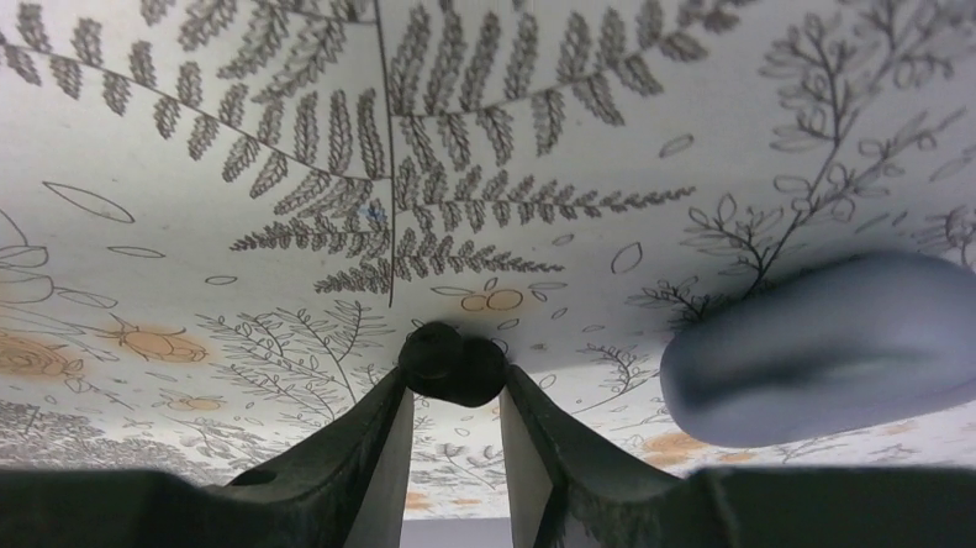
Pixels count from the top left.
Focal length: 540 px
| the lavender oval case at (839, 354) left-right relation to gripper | Right |
